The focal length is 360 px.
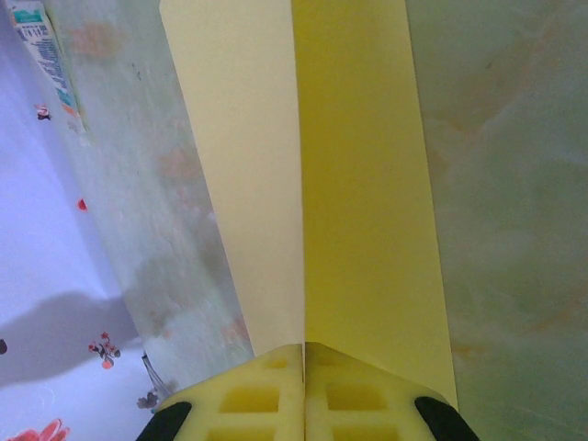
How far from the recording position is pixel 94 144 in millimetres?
329

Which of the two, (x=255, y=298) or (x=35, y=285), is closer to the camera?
(x=255, y=298)

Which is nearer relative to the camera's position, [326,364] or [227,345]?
[326,364]

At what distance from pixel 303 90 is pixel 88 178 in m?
0.442

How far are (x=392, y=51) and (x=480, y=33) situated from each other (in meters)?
0.015

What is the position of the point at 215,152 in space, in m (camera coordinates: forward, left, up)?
(0.133, 0.030, 0.025)

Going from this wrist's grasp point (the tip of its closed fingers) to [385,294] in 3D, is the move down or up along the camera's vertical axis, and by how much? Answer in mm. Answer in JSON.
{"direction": "up", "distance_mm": 19}

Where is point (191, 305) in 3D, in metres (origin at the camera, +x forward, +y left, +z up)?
(0.245, 0.072, -0.058)

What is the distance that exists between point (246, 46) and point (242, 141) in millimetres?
29

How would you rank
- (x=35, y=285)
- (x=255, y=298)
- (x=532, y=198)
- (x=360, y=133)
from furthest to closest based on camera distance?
(x=35, y=285)
(x=255, y=298)
(x=360, y=133)
(x=532, y=198)

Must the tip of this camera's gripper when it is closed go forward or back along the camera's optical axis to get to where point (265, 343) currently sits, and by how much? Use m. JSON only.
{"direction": "forward", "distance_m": 0.066}

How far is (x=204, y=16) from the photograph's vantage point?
108 mm

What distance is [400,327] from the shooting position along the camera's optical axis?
0.273 feet

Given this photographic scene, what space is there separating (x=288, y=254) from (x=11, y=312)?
69.6 cm

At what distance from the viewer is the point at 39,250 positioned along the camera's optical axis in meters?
0.621

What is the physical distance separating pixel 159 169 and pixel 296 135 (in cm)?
13.0

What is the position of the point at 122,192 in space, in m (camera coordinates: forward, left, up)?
(0.301, 0.147, 0.024)

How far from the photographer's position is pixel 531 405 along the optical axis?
66 millimetres

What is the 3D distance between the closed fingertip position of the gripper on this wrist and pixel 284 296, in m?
0.036

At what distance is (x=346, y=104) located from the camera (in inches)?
2.94

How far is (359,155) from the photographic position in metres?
0.077

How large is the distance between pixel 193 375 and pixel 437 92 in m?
0.336

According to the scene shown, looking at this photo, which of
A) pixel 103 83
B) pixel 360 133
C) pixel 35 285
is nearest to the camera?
pixel 360 133

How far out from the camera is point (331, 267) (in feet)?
0.313

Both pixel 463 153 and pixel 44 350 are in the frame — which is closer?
pixel 463 153

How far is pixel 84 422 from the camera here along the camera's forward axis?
653mm

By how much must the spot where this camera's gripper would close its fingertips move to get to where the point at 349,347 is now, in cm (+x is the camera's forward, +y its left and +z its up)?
(0.5, -1.3, 0.2)
